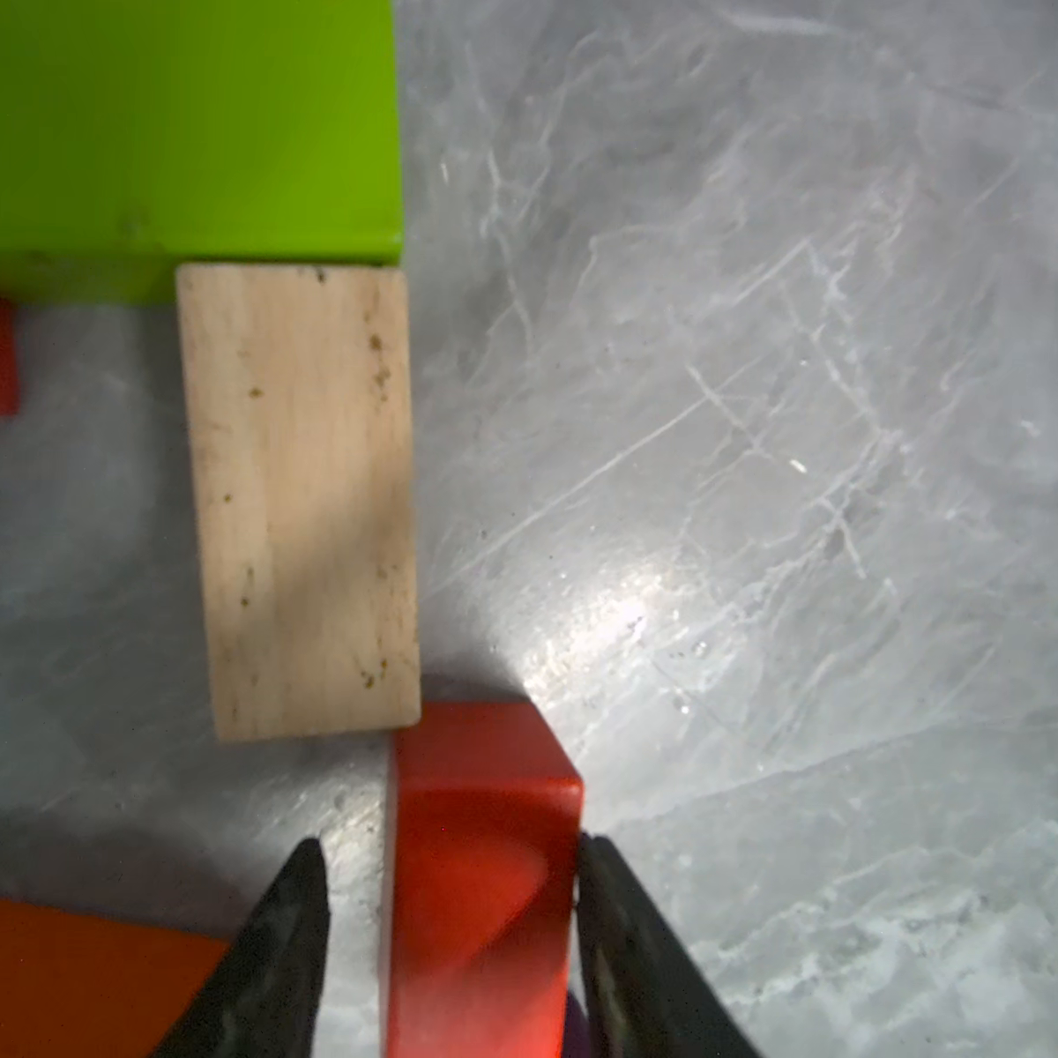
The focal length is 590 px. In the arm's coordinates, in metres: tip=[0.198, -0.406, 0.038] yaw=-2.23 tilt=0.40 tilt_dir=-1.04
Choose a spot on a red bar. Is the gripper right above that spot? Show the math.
Red bar: pixel (478, 880)
Going straight down, the gripper lands at: (470, 865)
Error right in the image ≈ 0.000 m
Error up in the image ≈ 0.004 m
Image right, in the arm's axes = (cos(yaw), sin(yaw)) = (cos(-2.23), sin(-2.23)) = (-0.612, -0.790)
Image up, in the arm's axes = (-sin(yaw), cos(yaw)) = (0.790, -0.612)
Move = error right * image right + error up * image up = 0.000 * (-0.612, -0.790) + 0.004 * (0.790, -0.612) = (0.003, -0.002) m
Target = tip + move = (0.198, -0.406) + (0.003, -0.002) = (0.201, -0.408) m
Length of the move = sqrt(0.003^2 + (-0.002)^2) = 0.004 m
Lined up (within 0.02 m)? 0.004 < 0.02, so yes
